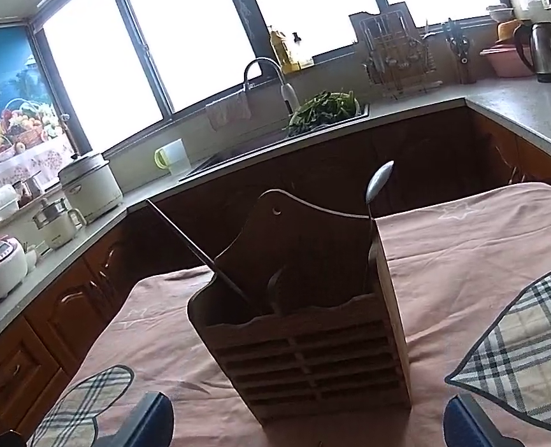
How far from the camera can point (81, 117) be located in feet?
7.762

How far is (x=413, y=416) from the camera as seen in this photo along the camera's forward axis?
10.63 inches

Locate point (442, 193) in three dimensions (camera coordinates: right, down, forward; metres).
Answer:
(0.595, -0.122, 1.327)

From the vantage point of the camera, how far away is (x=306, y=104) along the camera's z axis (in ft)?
5.437

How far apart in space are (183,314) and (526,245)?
0.496 metres

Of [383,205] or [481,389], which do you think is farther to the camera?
[383,205]

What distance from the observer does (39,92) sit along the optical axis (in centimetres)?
213.2

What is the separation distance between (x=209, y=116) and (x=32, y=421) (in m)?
1.601

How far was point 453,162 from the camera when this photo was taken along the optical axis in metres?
1.268

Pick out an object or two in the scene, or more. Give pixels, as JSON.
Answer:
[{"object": "metal spoon", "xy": [378, 184]}]

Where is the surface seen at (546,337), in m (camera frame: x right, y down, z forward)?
(0.236, 0.091, 0.271)

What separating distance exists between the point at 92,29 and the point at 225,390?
8.260 ft

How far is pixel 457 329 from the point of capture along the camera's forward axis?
0.339m

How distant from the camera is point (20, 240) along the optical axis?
1528 mm

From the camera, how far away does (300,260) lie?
1.020 ft

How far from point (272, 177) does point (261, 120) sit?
0.574 meters

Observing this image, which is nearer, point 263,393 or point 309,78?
point 263,393

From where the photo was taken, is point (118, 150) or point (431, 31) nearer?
point (431, 31)
